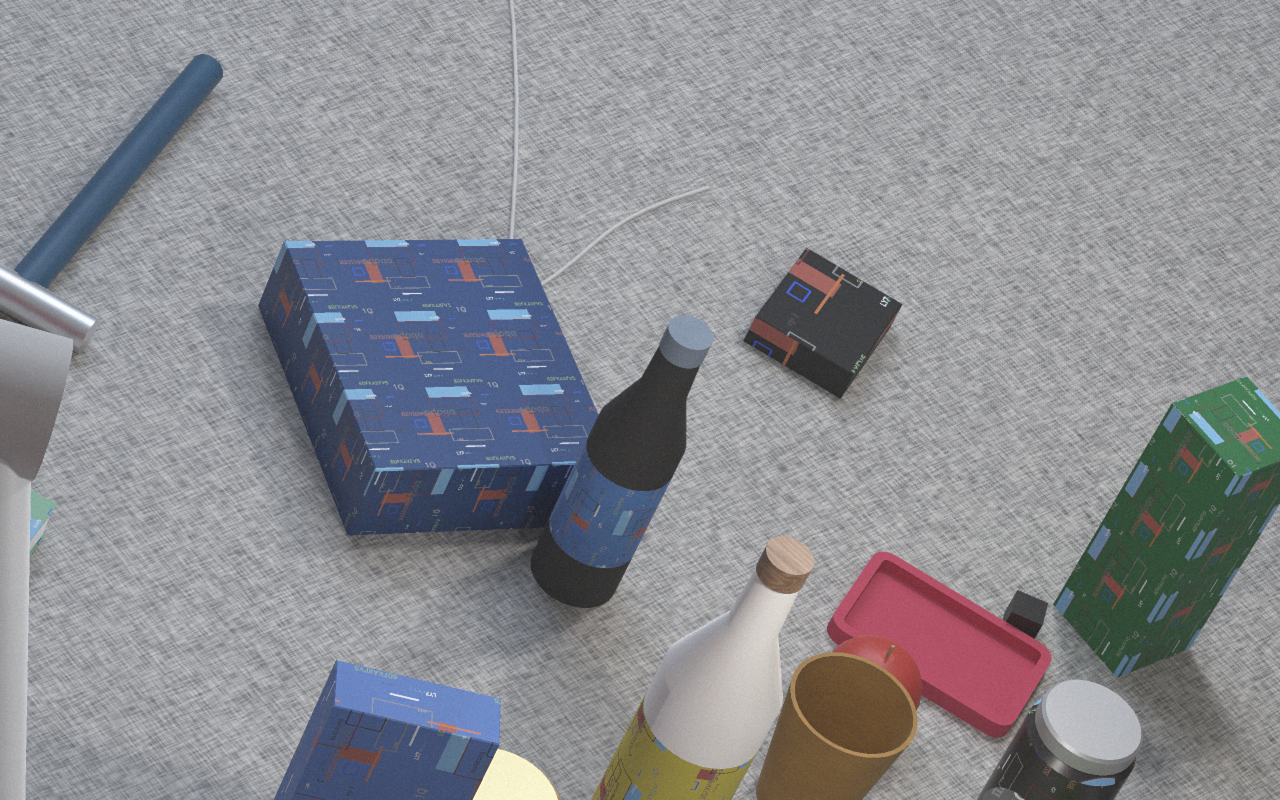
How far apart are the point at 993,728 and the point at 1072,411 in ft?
1.127

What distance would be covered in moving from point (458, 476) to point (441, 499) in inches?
0.89

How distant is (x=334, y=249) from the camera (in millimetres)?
3280

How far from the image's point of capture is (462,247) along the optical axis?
3.325m

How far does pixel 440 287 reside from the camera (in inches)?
129.51

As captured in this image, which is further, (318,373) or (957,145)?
(957,145)

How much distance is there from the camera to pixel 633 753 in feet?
9.744

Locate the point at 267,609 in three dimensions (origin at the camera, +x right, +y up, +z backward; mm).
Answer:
(-236, -133, -3123)

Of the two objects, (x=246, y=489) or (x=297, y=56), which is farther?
(x=297, y=56)

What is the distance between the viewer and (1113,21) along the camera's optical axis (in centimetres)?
386.1

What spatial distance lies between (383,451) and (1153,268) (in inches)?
29.61

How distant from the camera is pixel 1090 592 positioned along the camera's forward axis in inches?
131.48

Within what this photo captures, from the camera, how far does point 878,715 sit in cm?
313.9

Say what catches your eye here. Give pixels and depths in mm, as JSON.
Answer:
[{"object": "jar", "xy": [1071, 746], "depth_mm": 3080}, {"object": "tray", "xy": [945, 642], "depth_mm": 3306}]

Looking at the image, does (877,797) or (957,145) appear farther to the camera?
(957,145)

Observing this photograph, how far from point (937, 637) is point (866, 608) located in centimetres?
5.2

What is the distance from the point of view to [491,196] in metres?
3.470

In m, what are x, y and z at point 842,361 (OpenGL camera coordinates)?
(0.141, 0.027, -3.433)
